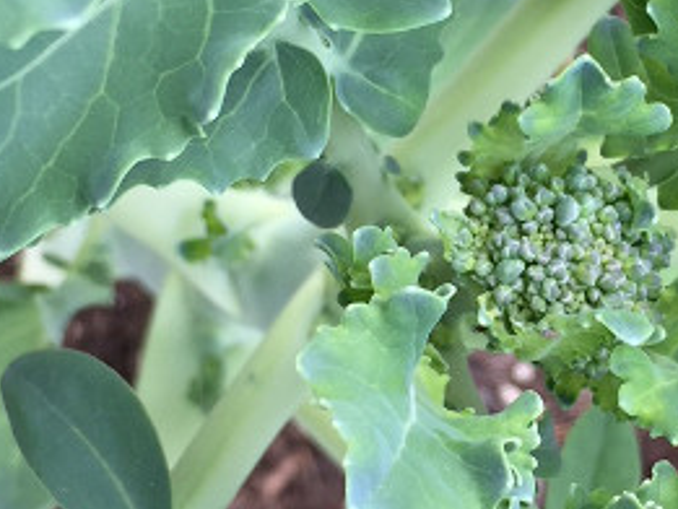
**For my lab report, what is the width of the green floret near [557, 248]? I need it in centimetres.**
It measures about 3 cm.

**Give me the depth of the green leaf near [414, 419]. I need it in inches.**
Maybe 13 in.

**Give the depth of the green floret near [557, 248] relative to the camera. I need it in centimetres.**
35 cm.

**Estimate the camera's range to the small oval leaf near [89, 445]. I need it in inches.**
Approximately 14 in.

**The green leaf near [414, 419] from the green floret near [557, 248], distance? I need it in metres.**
Around 0.04 m.

